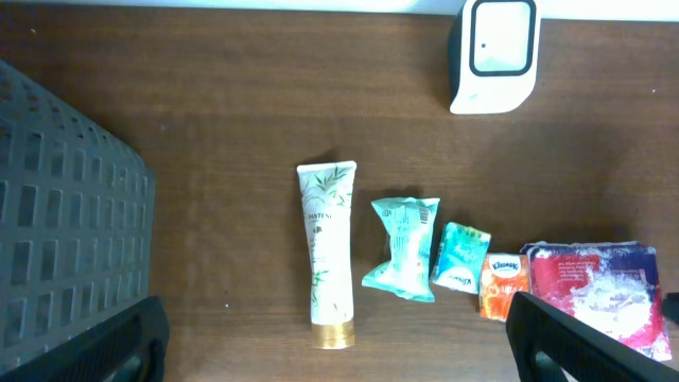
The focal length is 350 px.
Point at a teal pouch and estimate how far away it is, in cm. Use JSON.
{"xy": [406, 213], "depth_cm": 39.9}
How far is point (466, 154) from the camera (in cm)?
45.1
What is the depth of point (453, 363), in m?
0.418
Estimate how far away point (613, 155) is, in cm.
45.4
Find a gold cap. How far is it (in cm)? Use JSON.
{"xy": [333, 335], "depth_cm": 37.7}
